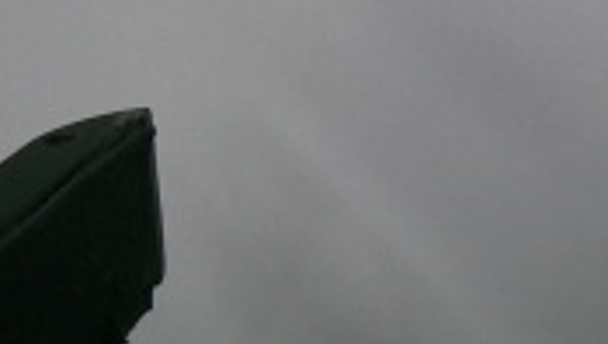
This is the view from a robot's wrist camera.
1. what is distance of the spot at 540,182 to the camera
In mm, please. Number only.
133
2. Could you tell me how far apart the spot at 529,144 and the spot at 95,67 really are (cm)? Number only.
9.1
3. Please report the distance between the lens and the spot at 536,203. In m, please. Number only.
0.132
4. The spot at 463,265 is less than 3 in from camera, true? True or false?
False
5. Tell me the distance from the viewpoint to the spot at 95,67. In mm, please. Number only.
166
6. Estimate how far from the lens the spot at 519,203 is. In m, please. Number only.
0.132
